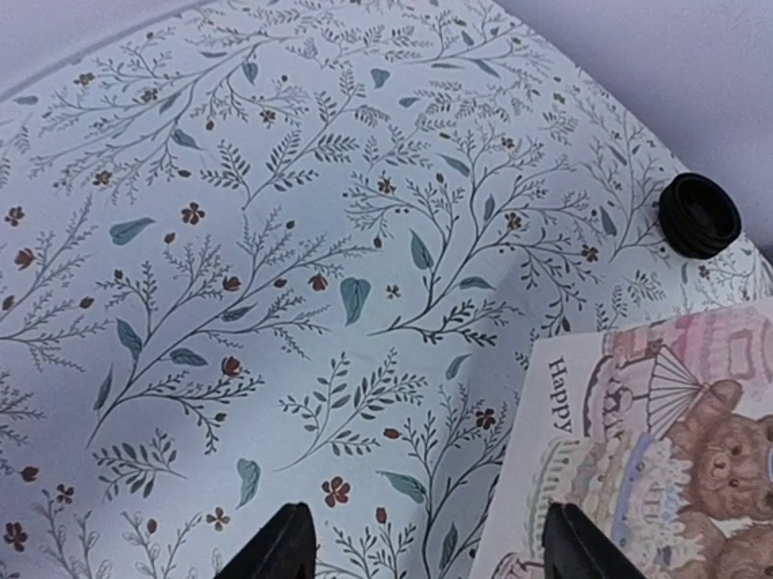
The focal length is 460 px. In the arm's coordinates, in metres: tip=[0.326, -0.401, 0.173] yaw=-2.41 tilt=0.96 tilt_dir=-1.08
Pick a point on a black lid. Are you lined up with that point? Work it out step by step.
Black lid: at (700, 220)
Spot straight below the gripper: (334, 517)
Error right in the picture ≈ 0.342 m
Error up in the picture ≈ 0.263 m
Picture right, in the arm's axes = (cos(yaw), sin(yaw)) = (cos(-2.41), sin(-2.41)) = (-0.744, -0.668)
Picture up, in the arm's axes = (-sin(yaw), cos(yaw)) = (0.668, -0.744)
Move = error right × picture right + error up × picture up = 0.342 × (-0.744, -0.668) + 0.263 × (0.668, -0.744) = (-0.079, -0.424) m
New position = tip + move = (0.326, -0.401) + (-0.079, -0.424) = (0.247, -0.825) m
Length of the move = √((-0.079)² + (-0.424)²) = 0.431 m
Lined up (within 0.02 m)? 0.431 ≥ 0.02, so no
